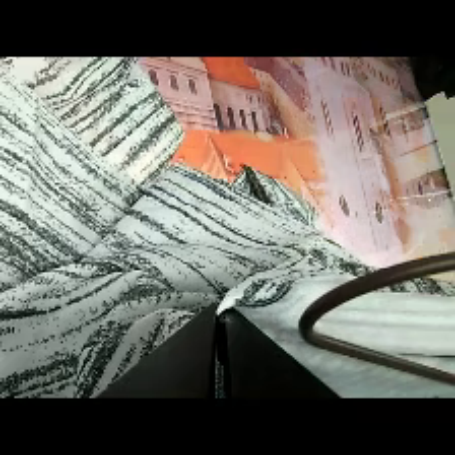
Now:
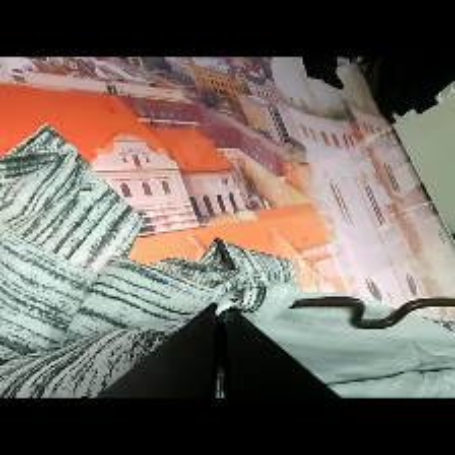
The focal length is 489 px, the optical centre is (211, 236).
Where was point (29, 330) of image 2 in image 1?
[58, 220]
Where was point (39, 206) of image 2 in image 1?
[82, 90]
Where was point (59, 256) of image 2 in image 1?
[95, 151]
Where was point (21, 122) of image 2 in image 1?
out of view
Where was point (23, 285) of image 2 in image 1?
[55, 171]
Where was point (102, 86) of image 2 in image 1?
out of view
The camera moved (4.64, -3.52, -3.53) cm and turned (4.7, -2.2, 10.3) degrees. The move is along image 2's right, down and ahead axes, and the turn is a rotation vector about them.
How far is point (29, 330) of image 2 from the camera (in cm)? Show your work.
In image 1: (58, 220)
Lens distortion: small
Without the rotation = (58, 220) rotated by (-4.7, 2.2, -10.3) degrees = (81, 286)
Disparity in x = 81 - 29 = 52 px
Pixels from centre = 81 - 211 = -130 px
Depth = (focal length · move right - pixels from centre · move ahead) / disparity = (489 · 4.64 - (-130) · (-3.53)) / 52 = (2268.96 - 458.9) / 52 = 1810.06 / 52 = 34.8 cm
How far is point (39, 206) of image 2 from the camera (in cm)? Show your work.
In image 1: (82, 90)
Lens distortion: small
Without the rotation = (82, 90) rotated by (-4.7, 2.2, -10.3) degrees = (84, 157)
Disparity in y = 157 - 206 = -49 px
Pixels from centre = 157 - 236 = -79 px
Depth = (focal length · move down - pixels from centre · move ahead) / disparity = (489 · (-3.52) - (-79) · (-3.53)) / (-49) = (-1721.28 - 278.87) / (-49) = -2000.15 / (-49) = 40.8 cm
